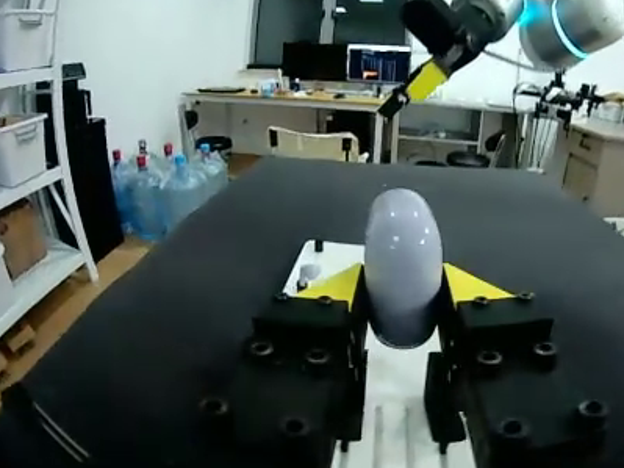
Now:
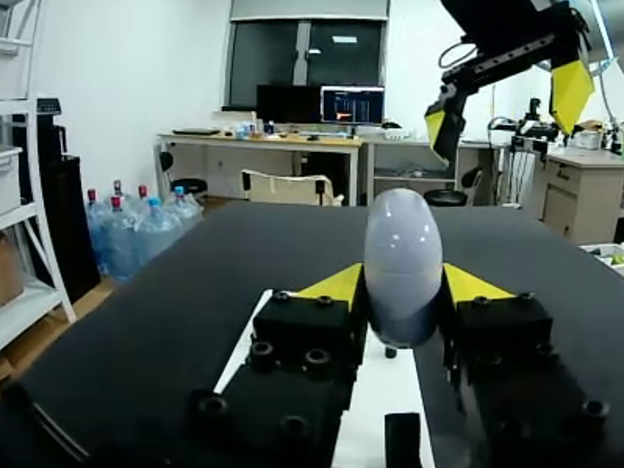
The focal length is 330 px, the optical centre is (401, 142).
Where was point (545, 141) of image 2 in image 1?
[568, 110]
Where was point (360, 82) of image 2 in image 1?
[387, 41]
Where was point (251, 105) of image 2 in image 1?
[276, 63]
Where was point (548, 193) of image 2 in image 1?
[569, 161]
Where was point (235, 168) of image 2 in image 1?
[261, 125]
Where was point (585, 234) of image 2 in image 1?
[603, 205]
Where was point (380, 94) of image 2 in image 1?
[407, 54]
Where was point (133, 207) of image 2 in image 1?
[159, 166]
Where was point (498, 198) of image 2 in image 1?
[519, 163]
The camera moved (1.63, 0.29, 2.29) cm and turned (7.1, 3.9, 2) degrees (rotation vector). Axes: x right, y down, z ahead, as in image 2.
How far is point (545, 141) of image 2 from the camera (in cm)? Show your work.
Match in image 1: (568, 110)
Lens distortion: too large to triangulate
Estimated depth ≈ 195.3 cm
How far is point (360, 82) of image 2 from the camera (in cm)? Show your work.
Match in image 1: (387, 41)
Lens distortion: small
Corrected for the turn = (387, 41) rotated by (-7.1, -3.9, -2) degrees = (362, 85)
Shift in y = 85 - 82 = 3 px, too small to triangulate
Estimated depth ≈ 291.5 cm
